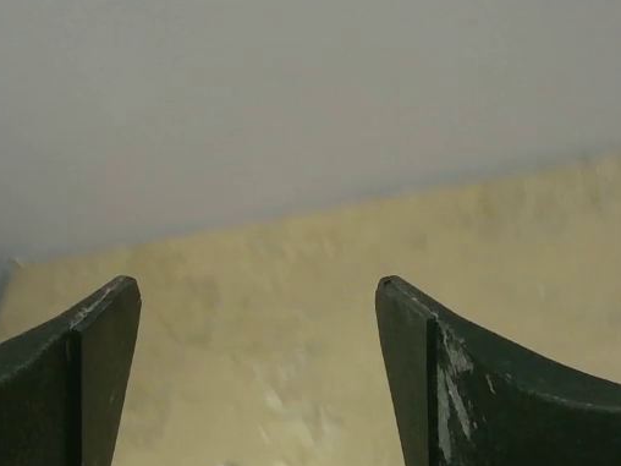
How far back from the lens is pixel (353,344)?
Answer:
About 60cm from the camera.
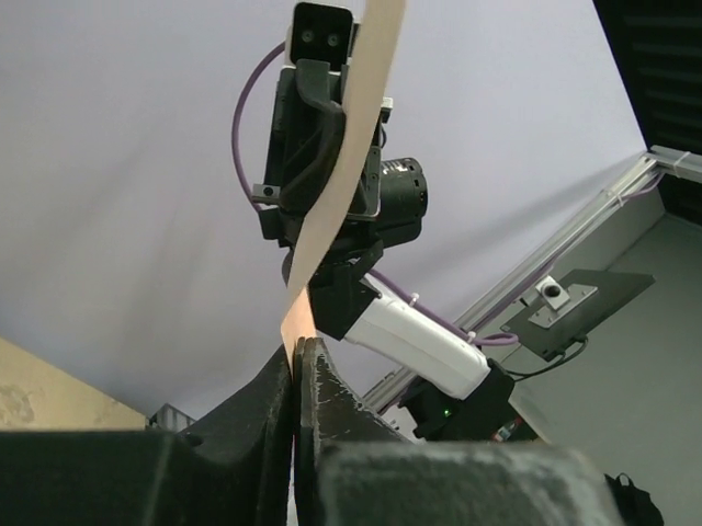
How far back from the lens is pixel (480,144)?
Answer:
About 75cm from the camera.
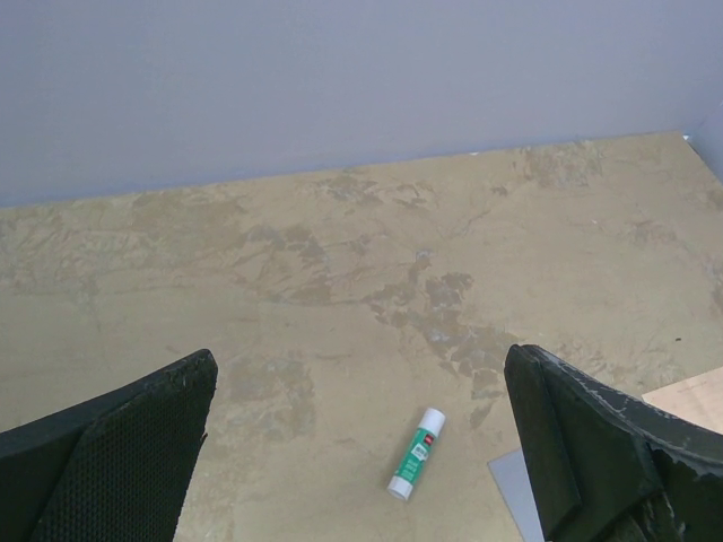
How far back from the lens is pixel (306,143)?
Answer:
About 56cm from the camera.
